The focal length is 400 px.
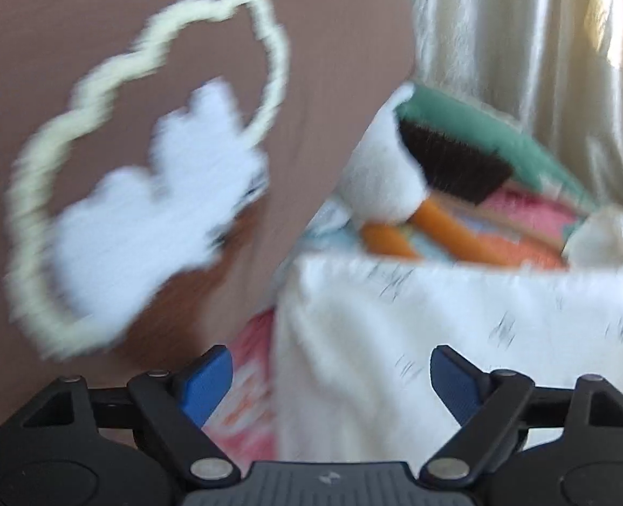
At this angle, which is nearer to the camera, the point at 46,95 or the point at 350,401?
the point at 46,95

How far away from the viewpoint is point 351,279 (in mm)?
275

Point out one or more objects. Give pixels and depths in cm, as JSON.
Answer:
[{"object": "brown pillow", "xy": [80, 60], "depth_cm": 9.2}]

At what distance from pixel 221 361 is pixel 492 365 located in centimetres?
22.3

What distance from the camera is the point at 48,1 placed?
0.254 feet

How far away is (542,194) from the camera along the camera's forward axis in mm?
474

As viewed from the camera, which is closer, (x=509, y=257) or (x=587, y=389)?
(x=587, y=389)

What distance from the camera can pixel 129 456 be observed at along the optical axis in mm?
60

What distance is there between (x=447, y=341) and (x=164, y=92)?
0.231 metres

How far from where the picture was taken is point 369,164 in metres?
0.364

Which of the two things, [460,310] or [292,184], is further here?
[460,310]

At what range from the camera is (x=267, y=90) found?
0.545ft

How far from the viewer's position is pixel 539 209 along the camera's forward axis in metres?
0.485

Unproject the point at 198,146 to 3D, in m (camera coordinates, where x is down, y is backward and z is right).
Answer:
(-0.038, -0.138, -0.041)

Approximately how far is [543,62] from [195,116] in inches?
31.82

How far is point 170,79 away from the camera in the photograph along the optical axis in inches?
4.75

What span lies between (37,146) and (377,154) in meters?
0.319

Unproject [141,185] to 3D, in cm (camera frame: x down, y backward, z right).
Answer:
(-2.2, -12.0, -5.4)
